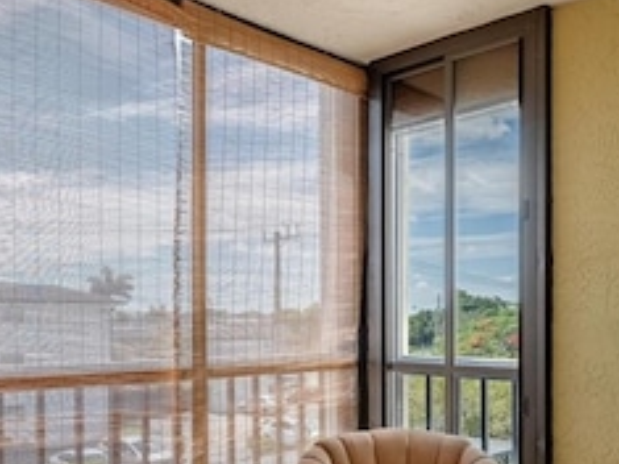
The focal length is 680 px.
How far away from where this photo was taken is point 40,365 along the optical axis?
2.37 m

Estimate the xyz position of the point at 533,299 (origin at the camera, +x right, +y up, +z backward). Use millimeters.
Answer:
(998, -324, -3113)

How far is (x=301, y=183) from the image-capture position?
3.48 metres

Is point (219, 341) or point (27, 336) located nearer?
point (27, 336)

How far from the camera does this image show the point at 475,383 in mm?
3382

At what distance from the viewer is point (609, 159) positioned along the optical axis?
3.00 meters

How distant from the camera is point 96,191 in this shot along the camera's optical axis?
262 cm

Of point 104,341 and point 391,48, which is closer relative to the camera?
point 104,341

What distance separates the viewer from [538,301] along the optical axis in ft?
10.1

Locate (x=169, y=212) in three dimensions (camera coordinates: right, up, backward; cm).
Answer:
(-59, 6, -287)

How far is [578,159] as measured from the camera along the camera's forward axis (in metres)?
3.09

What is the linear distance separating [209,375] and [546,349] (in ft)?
4.92

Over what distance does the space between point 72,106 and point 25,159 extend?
0.29m

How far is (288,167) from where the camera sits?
342 cm

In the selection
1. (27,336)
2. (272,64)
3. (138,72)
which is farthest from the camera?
(272,64)

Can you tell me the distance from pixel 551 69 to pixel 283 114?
1.23 meters

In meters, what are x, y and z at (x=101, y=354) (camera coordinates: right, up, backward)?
(-0.80, -0.48, -2.55)

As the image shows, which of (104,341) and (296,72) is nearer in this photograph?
(104,341)

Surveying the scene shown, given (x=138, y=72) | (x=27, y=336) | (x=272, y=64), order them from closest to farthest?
(x=27, y=336) → (x=138, y=72) → (x=272, y=64)

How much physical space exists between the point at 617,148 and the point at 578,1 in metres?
0.68

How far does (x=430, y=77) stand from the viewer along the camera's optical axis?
368 centimetres

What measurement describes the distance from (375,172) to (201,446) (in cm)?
177

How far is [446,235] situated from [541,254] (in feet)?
1.79
